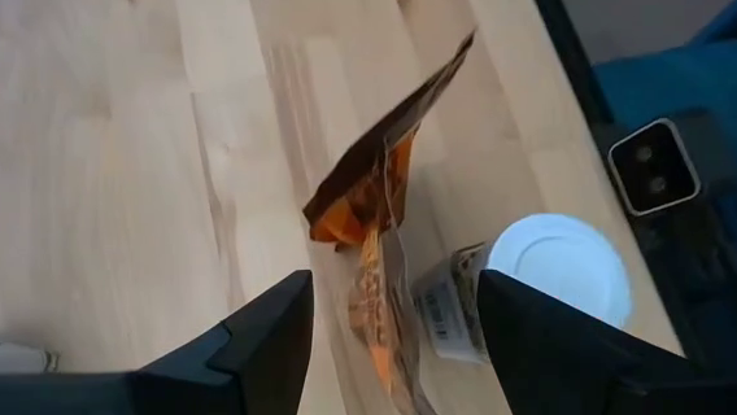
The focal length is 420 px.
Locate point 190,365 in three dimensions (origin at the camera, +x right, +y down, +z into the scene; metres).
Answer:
(-0.026, 0.023, 0.059)

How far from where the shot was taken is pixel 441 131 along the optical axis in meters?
0.253

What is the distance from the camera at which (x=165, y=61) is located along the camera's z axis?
0.252 meters

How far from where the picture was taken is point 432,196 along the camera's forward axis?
0.241 meters

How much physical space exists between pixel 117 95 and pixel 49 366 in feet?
0.497

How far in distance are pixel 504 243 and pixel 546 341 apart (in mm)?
55

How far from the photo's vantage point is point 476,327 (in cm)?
14.0

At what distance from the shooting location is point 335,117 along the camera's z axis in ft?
0.821

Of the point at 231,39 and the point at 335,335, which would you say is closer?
the point at 335,335

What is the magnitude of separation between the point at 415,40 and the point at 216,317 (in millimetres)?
203

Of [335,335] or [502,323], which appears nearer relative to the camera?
[502,323]

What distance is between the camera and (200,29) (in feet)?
0.853

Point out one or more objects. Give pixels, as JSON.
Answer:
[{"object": "sachet", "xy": [375, 265]}]

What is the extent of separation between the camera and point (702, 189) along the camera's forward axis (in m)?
0.200

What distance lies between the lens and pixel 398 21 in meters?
0.273

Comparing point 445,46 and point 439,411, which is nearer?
point 439,411

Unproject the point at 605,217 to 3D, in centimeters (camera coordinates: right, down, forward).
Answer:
(13.7, 0.6, 24.7)

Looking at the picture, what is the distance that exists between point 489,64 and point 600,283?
0.185 metres
